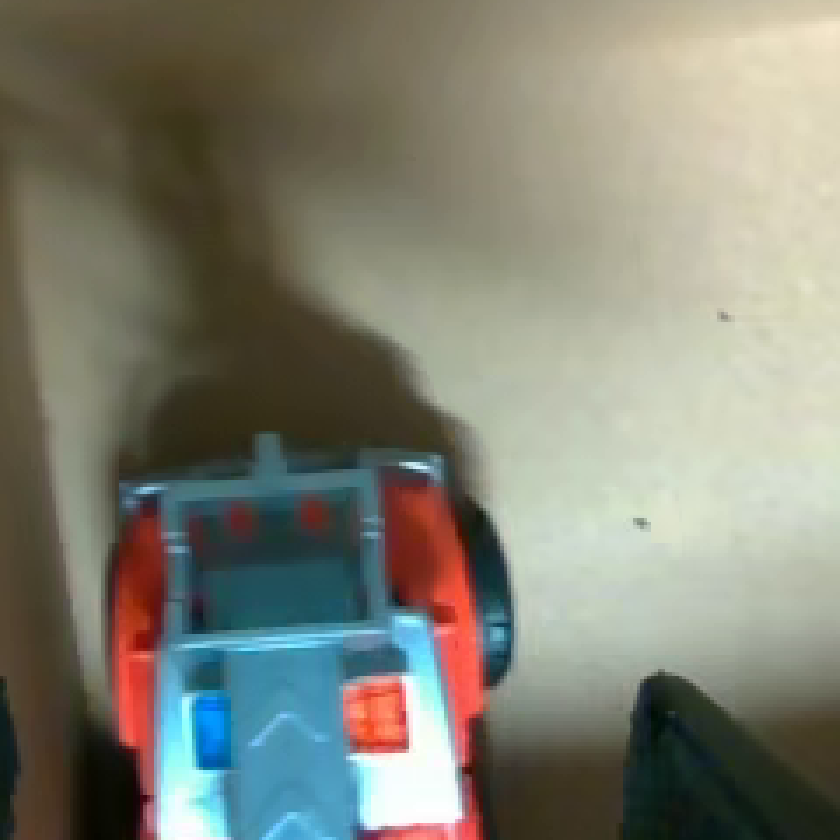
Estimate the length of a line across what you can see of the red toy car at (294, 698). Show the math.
Real size ~ 5.4 cm
Endpoints: (117, 698), (484, 698)
Size in the image = 484 - 117 = 367 px
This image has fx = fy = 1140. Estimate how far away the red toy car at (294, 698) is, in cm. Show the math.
Distance from the camera = focal length * real size / size in the image = 1140 * 5.4 / 367 = 16.8 cm
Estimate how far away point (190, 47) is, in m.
0.181
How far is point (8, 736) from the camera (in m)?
0.098
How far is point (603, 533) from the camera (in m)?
0.219
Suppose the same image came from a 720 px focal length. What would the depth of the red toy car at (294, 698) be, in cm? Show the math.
Distance from the camera = focal length * real size / size in the image = 720 * 5.4 / 367 = 10.6 cm
